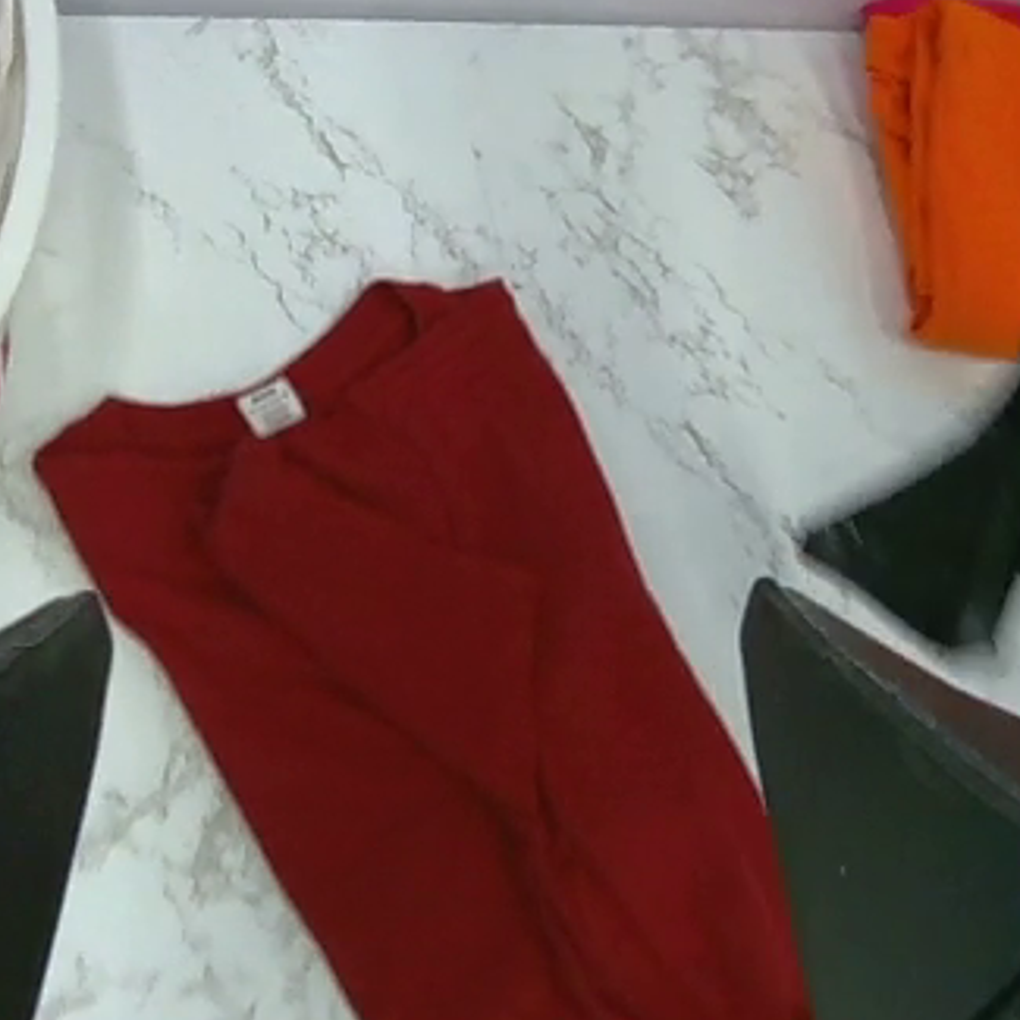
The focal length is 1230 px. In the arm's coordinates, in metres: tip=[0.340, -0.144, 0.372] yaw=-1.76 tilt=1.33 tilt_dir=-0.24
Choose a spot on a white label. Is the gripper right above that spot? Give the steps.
White label: pixel (271, 409)
Where the gripper would land: (211, 917)
Error right in the image ~ 0.010 m
Error up in the image ~ 0.215 m
Image right, in the arm's axes = (cos(yaw), sin(yaw)) = (cos(-1.76), sin(-1.76)) = (-0.188, -0.982)
Image up, in the arm's axes = (-sin(yaw), cos(yaw)) = (0.982, -0.188)
Move = error right * image right + error up * image up = 0.010 * (-0.188, -0.982) + 0.215 * (0.982, -0.188) = (0.209, -0.050) m
Goal = tip + move = (0.340, -0.144) + (0.209, -0.050) = (0.549, -0.194) m
Length of the move = sqrt(0.209**2 + (-0.050)**2) = 0.215 m
Lined up (within 0.02 m)? 0.215 >= 0.02, so no
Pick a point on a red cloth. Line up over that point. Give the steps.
Red cloth: pixel (397, 613)
Where the gripper would land: (211, 917)
Error right in the image ~ 0.067 m
Error up in the image ~ 0.122 m
Image right, in the arm's axes = (cos(yaw), sin(yaw)) = (cos(-1.76), sin(-1.76)) = (-0.188, -0.982)
Image up, in the arm's axes = (-sin(yaw), cos(yaw)) = (0.982, -0.188)
Move = error right * image right + error up * image up = 0.067 * (-0.188, -0.982) + 0.122 * (0.982, -0.188) = (0.107, -0.089) m
Goal = tip + move = (0.340, -0.144) + (0.107, -0.089) = (0.447, -0.233) m
Length of the move = sqrt(0.107**2 + (-0.089)**2) = 0.139 m
Lined up already (within 0.02 m)? 0.139 >= 0.02, so no
